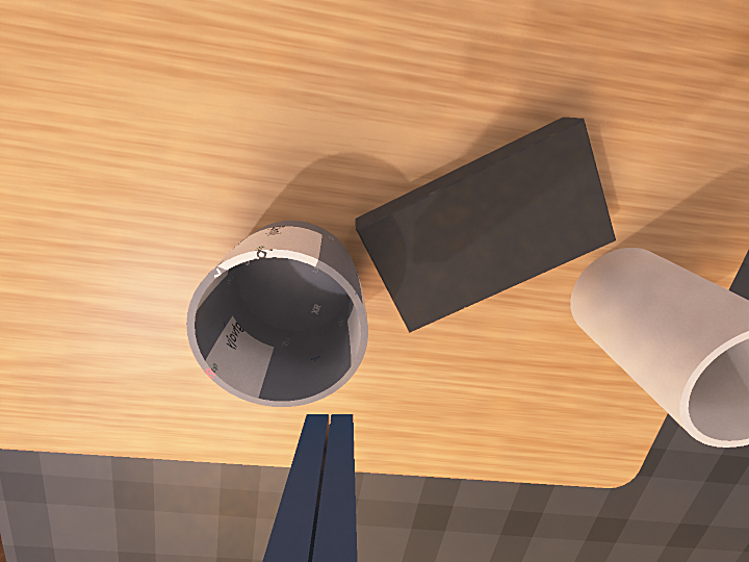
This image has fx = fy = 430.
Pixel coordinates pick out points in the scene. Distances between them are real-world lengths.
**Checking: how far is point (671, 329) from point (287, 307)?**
15.0cm

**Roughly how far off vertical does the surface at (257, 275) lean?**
90°

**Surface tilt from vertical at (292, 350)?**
5°

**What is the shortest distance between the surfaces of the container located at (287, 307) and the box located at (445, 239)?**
0.8cm

